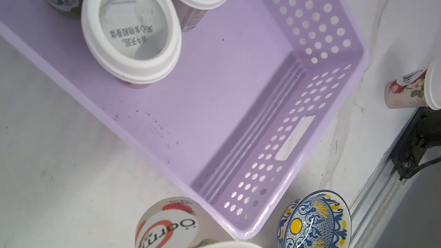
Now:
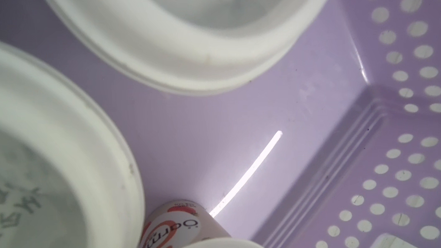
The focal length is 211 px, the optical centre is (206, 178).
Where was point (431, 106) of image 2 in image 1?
[321, 55]
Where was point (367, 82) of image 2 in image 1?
[290, 50]
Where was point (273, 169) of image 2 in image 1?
[240, 89]
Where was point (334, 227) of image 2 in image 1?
[280, 127]
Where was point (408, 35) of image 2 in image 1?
[297, 17]
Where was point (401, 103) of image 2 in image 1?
[309, 58]
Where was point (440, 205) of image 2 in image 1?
[327, 94]
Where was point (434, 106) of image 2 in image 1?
[322, 54]
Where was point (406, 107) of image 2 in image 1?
[312, 61]
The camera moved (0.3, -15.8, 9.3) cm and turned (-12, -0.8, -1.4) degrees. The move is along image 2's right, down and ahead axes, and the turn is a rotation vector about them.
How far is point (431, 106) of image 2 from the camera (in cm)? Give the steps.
Same point in image 1: (321, 55)
Lens distortion: small, but non-square pixels can throw off triangulation
Depth ≈ 14.8 cm
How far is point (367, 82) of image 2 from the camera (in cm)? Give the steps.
Same point in image 1: (290, 50)
Lens distortion: small, but non-square pixels can throw off triangulation
Depth ≈ 16.4 cm
